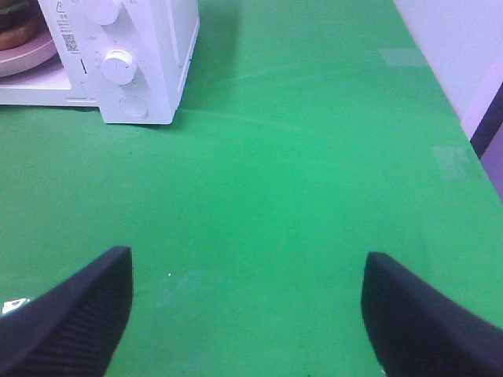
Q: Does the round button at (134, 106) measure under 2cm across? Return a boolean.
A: false
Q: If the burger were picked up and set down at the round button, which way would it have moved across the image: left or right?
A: right
